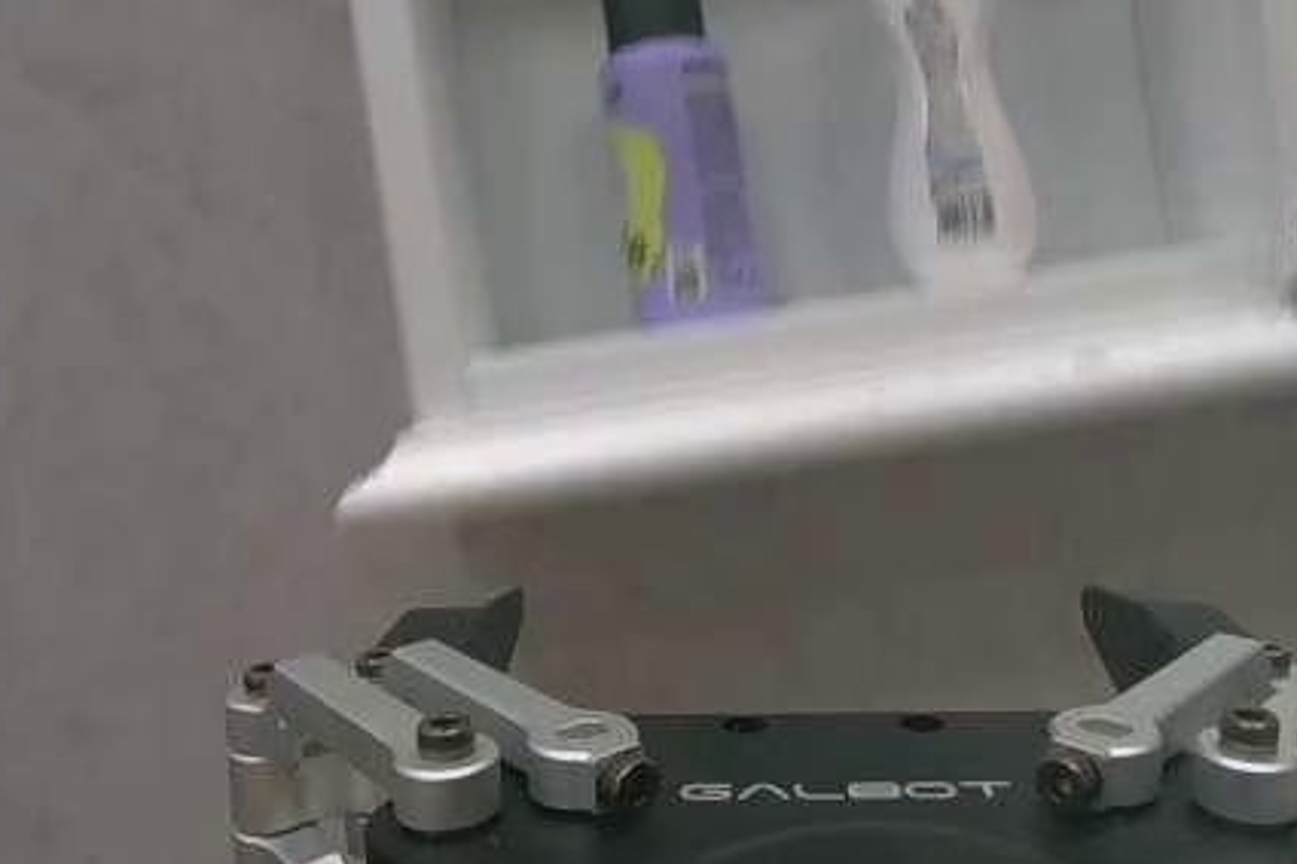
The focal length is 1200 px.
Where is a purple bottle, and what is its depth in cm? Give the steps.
Pixel: (672, 132)
Edge pixels: (615, 151), (736, 131)
Size in pixels = sqrt((736 - 615)^2 + (151 - 131)^2) = 123 px
Real size ≈ 4.1 cm
Distance from the camera = focal length * real size / size in pixels = 1200 * 4.1 / 123 = 40.0 cm
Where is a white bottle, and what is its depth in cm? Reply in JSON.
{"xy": [959, 181], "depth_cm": 39.7}
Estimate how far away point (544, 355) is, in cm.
37.4
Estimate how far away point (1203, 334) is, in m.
0.366
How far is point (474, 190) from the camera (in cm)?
44.3
